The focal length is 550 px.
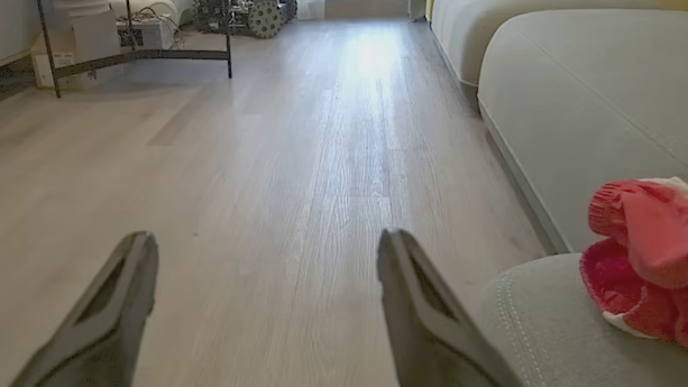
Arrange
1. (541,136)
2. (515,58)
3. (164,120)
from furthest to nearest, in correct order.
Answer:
(164,120) → (515,58) → (541,136)

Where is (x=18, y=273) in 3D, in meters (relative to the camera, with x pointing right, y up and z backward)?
(-0.646, -0.162, -1.035)

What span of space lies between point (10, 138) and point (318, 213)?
1.139 meters

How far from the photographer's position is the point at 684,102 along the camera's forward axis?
83.2 cm

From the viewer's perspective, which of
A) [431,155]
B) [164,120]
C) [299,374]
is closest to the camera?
[299,374]

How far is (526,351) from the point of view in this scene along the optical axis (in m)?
0.405

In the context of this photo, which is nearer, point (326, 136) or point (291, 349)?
point (291, 349)

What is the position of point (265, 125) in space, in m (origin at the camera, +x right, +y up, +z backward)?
(-0.261, 0.224, -1.809)

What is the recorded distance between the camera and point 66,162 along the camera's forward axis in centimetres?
152.4

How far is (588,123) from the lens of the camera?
0.916m

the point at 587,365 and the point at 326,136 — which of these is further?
the point at 326,136

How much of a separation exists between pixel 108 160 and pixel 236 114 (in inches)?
19.91

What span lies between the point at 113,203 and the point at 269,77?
1.185m

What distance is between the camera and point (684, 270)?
310 millimetres

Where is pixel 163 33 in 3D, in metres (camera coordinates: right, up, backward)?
(-0.934, 0.829, -2.736)

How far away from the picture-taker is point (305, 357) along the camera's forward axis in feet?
2.854

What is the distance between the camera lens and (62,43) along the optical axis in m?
2.098

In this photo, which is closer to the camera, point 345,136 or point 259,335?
point 259,335

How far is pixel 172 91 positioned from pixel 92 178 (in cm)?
82.7

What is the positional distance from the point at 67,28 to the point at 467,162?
1648mm

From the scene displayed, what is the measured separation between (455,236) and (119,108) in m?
1.378

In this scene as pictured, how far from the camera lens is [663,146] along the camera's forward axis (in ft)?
2.433

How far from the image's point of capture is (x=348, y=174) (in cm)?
146.4
